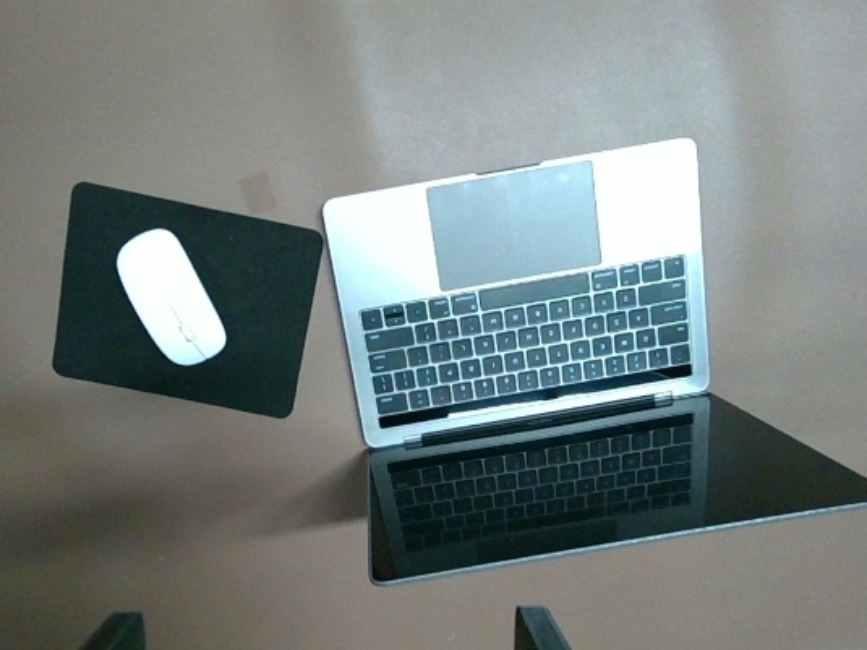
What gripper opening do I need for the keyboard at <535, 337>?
9.4cm
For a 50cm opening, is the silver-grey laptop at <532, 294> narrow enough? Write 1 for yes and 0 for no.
1
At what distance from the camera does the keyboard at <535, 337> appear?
52.7cm
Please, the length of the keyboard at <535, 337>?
27.1cm
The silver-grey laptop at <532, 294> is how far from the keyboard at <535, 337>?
3.7cm
